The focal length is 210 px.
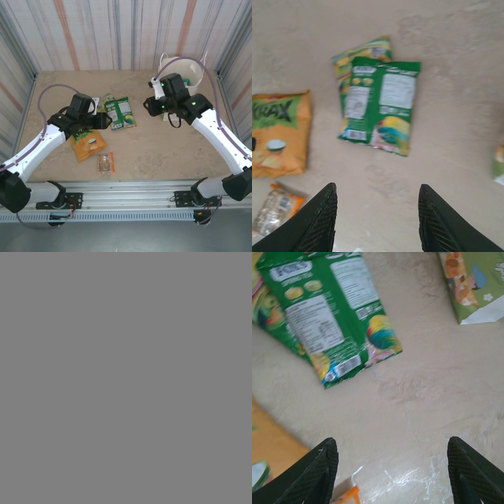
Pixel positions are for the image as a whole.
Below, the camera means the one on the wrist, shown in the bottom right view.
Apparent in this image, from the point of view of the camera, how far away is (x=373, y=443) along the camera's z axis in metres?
0.283

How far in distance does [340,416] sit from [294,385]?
6.9 cm

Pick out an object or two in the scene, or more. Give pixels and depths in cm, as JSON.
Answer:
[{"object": "green packet", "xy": [329, 321], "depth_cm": 24.9}]

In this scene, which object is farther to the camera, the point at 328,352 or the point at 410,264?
the point at 410,264

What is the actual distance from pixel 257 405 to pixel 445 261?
37.1cm

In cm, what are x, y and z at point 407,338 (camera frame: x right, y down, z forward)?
(4.9, -6.5, 33.2)

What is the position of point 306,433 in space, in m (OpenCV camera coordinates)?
(-0.086, 0.067, 0.253)

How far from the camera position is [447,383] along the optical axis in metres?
0.350

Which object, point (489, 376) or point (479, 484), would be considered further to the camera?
point (489, 376)

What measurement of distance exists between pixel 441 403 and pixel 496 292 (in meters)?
0.192

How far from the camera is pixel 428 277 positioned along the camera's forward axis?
373 mm

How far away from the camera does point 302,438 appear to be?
9.87 inches

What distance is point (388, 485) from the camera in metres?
0.281

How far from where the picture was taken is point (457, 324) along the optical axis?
1.253 ft

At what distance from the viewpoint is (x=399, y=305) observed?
0.337 meters

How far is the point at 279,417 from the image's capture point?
0.245 meters

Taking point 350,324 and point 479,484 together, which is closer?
point 479,484

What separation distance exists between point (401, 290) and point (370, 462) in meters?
0.275
